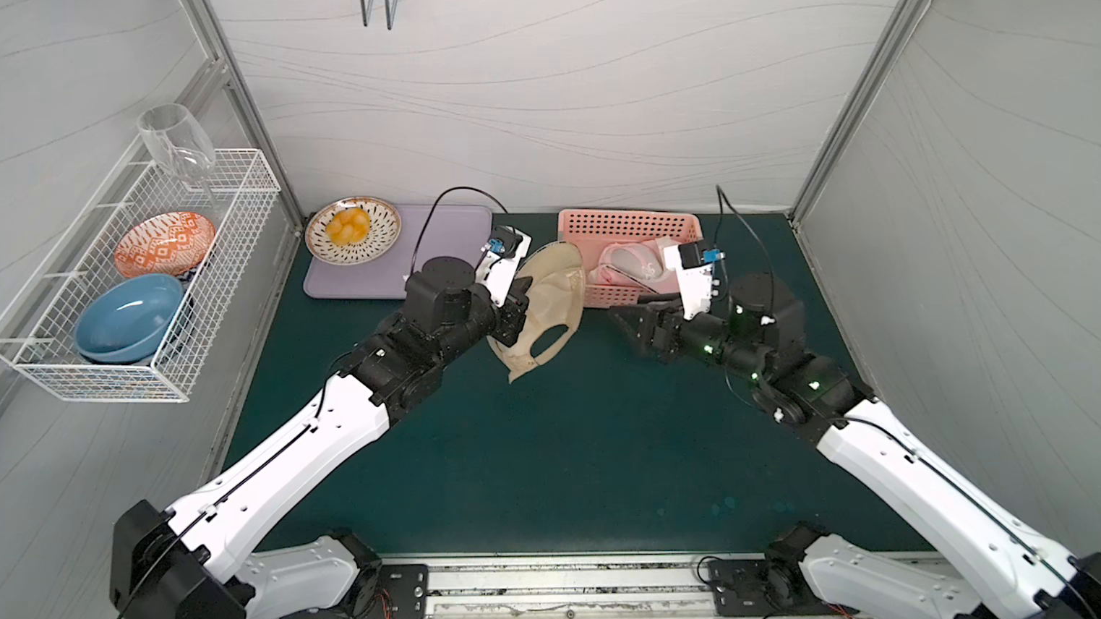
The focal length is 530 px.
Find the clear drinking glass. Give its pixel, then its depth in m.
(186, 152), 0.698 m
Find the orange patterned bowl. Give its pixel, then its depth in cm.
(173, 241), 72.5 cm
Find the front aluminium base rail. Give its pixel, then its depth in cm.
(643, 595), 76.2 cm
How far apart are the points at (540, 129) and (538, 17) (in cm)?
25.0
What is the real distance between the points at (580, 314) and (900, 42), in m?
0.736
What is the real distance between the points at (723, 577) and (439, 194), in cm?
67.4
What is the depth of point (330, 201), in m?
1.218
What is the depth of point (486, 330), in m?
0.624
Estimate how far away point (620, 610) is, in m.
0.741
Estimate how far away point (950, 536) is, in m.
0.440
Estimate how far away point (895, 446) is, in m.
0.479
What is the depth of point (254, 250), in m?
0.743
